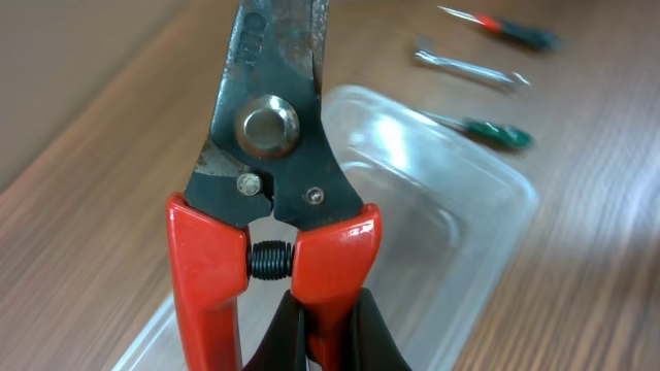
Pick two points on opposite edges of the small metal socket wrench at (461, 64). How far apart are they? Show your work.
True span: about 13.0 cm
Edge pixels: (418, 47), (518, 87)
Span in pixels = sqrt((518 - 418)^2 + (87 - 47)^2) = 108 px
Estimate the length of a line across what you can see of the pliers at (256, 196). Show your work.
True span: about 4.4 cm
Edge pixels: (167, 212), (348, 180)
Span in pixels = sqrt((348 - 167)^2 + (212 - 180)^2) = 184 px
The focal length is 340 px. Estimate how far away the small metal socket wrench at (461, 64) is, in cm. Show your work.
Depth = focal length * true span / span in pixels = 340 * 13.0 / 108 = 40.9 cm
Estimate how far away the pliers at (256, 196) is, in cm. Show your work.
Depth = focal length * true span / span in pixels = 340 * 4.4 / 184 = 8.1 cm
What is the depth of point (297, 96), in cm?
7.6
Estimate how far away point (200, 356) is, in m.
0.09
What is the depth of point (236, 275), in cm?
8.2
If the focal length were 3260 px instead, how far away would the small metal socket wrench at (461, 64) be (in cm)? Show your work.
Depth = focal length * true span / span in pixels = 3260 * 13.0 / 108 = 392.4 cm
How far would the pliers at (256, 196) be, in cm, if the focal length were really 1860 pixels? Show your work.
Depth = focal length * true span / span in pixels = 1860 * 4.4 / 184 = 44.5 cm
